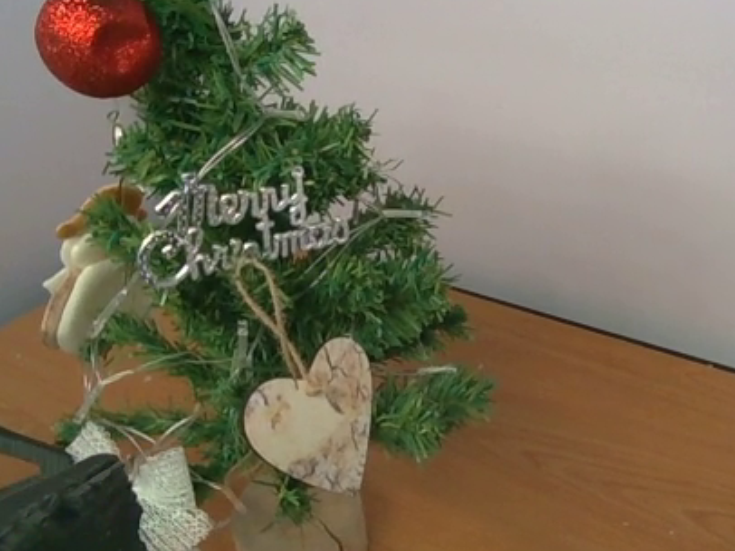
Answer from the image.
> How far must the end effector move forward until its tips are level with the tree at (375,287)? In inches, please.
9.9
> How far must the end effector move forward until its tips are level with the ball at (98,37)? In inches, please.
9.0
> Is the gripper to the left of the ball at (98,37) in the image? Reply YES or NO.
NO.
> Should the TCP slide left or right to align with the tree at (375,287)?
left
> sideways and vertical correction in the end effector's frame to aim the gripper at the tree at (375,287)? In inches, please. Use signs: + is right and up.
-2.2, -4.5
